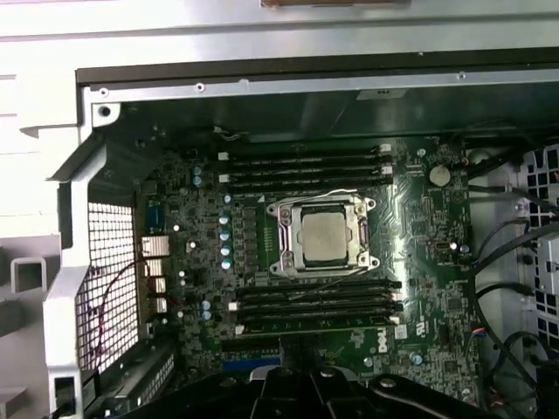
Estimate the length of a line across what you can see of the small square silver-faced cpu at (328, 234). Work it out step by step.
True span ≈ 8.3 cm
Edges: (278, 238), (367, 232)
Span in the image = √((367 − 278)² + (238 − 232)²) = 89 px
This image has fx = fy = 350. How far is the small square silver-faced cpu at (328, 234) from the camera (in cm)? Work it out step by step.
Depth = focal length × true span ÷ span in the image = 350 × 8.3 ÷ 89 = 32.6 cm
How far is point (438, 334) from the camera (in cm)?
32.6
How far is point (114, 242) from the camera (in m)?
0.252
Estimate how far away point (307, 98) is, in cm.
19.5
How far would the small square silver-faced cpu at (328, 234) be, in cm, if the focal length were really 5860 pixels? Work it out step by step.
Depth = focal length × true span ÷ span in the image = 5860 × 8.3 ÷ 89 = 546.5 cm
